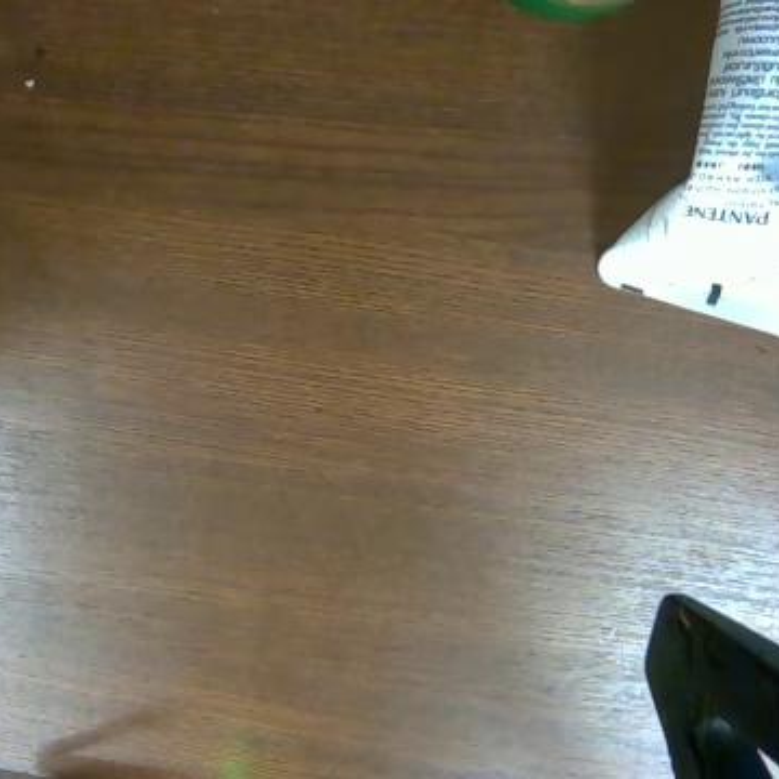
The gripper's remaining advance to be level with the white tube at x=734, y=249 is 0.131 m.
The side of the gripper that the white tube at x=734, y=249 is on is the right.
